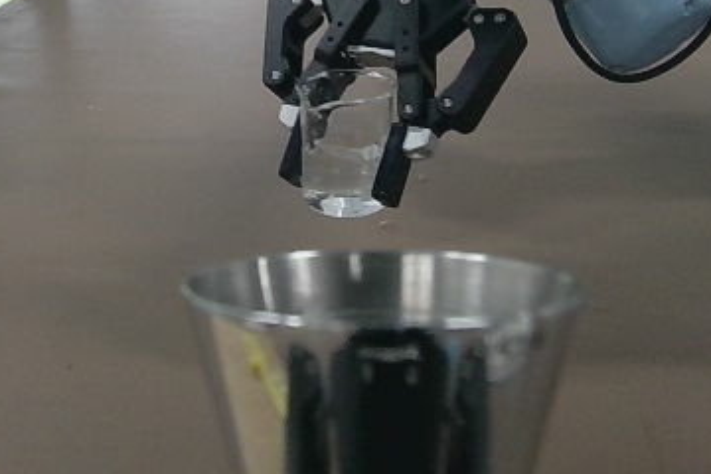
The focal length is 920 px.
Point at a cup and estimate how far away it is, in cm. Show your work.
Pixel: (346, 101)
Endpoints: (347, 70), (347, 216)
Size in pixels = 216 - 70 = 146 px
Physical size ~ 6.7 cm
Depth = focal length * physical size / size in pixels = 920 * 6.7 / 146 = 42.2 cm
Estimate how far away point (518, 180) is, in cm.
62.6
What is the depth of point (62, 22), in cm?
103.5
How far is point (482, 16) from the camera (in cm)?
44.1
